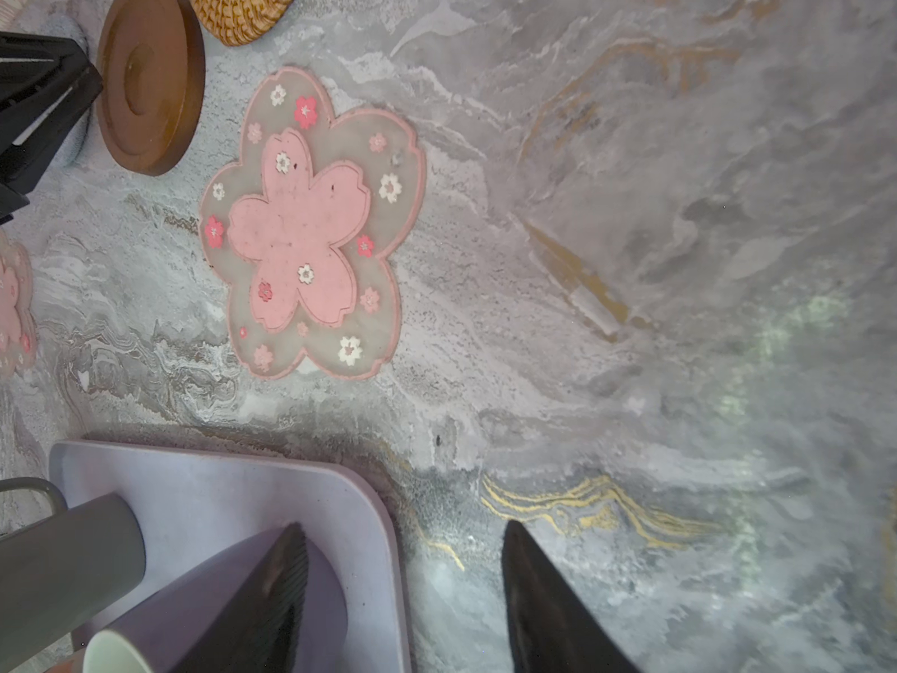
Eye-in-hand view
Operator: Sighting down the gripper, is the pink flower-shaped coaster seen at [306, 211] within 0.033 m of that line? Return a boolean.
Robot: false
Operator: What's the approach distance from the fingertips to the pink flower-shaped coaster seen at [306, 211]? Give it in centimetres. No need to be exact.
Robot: 14 cm
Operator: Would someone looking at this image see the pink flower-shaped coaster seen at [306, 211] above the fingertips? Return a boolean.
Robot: true
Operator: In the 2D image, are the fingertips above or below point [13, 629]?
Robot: above
